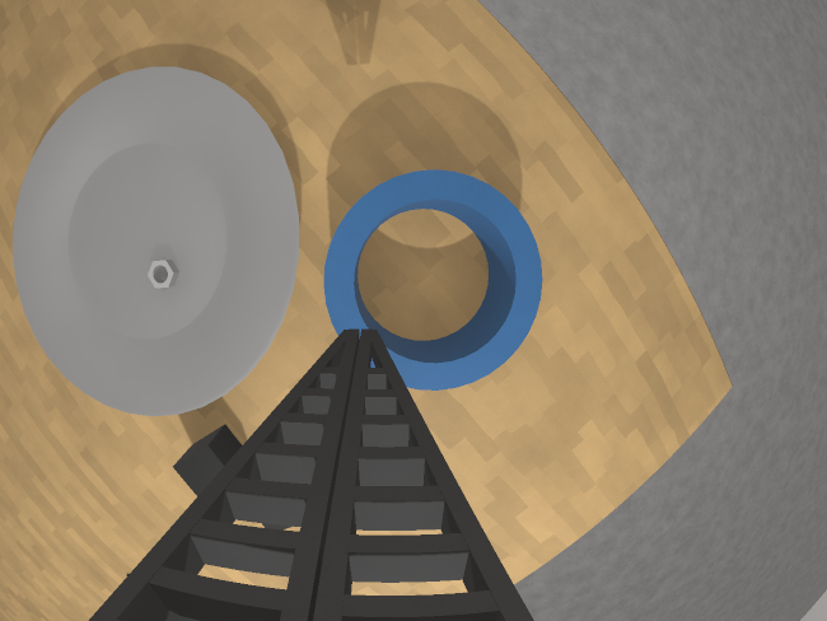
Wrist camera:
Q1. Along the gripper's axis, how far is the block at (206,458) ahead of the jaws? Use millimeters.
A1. ~48 millimeters

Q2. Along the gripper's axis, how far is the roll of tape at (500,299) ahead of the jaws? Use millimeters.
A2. ~77 millimeters

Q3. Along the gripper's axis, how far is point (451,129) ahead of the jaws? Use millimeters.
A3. ~126 millimeters

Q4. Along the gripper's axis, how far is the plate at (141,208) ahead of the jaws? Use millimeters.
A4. ~105 millimeters

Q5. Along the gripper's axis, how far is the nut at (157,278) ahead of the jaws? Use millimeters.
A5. ~91 millimeters

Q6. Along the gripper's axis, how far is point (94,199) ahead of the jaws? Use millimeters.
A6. ~105 millimeters

